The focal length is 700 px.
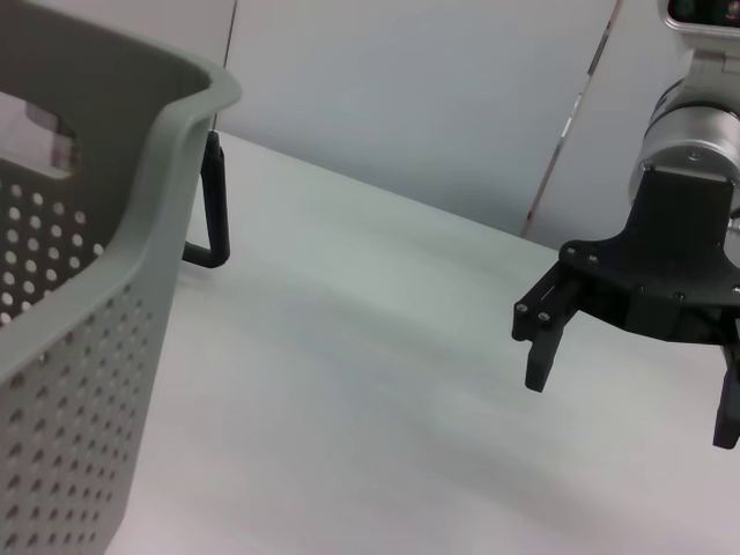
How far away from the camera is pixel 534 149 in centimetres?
77.9

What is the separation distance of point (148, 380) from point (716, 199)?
255 millimetres

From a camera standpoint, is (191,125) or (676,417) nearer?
(191,125)

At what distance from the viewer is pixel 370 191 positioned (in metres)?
0.763

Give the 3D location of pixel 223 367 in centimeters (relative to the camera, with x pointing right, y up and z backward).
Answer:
(-8.1, -5.0, -41.4)

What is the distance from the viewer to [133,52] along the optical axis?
0.249 m

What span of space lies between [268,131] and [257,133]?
15mm

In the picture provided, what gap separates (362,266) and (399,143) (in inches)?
10.35

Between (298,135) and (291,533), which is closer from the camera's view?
(291,533)

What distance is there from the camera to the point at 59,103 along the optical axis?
0.265 metres

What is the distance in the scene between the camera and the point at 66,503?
0.210 metres

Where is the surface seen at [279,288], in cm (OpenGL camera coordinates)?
(-6.1, -0.4, -51.6)

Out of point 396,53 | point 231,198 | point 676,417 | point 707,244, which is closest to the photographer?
point 707,244

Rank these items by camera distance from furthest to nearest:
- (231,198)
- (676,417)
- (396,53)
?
1. (396,53)
2. (231,198)
3. (676,417)

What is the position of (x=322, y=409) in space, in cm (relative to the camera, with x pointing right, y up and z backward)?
(-2.3, -7.3, -40.5)

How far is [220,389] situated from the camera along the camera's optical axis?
1.297 feet

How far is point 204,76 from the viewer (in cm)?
23.3

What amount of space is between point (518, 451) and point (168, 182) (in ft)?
1.006

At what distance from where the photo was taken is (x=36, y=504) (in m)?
0.188

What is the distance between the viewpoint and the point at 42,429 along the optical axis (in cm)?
17.7

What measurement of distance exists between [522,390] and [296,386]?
0.537ft

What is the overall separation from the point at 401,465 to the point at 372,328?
0.451 feet

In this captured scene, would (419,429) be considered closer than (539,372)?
No
